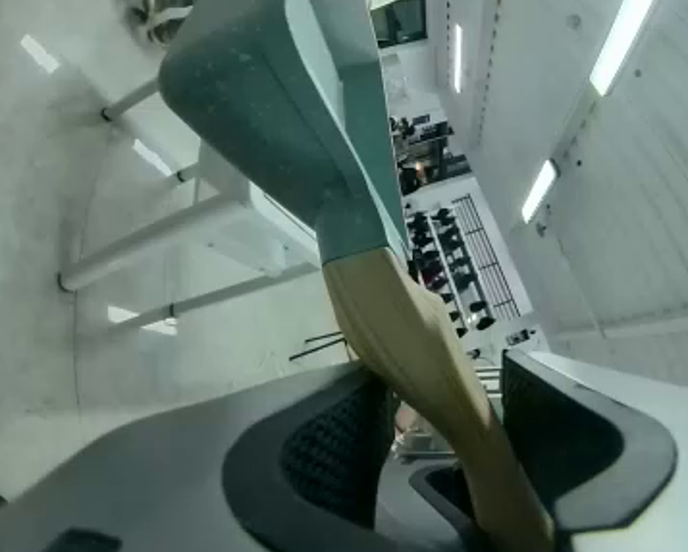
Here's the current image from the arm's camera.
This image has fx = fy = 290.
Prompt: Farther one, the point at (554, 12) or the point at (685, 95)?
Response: the point at (554, 12)

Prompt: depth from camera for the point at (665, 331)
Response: about 1.34 m

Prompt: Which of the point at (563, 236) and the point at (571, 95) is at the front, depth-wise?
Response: the point at (571, 95)

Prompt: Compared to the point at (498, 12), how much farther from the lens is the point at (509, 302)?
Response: about 1.70 m

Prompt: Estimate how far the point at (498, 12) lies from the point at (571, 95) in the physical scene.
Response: about 1.74 m

